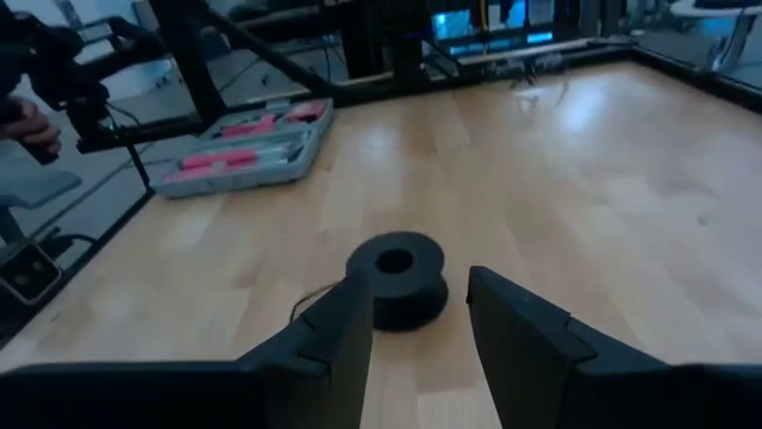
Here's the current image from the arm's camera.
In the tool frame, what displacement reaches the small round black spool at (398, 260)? 1 millimetre left, 69 millimetres down, 147 millimetres forward
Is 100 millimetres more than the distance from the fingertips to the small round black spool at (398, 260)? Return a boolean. false
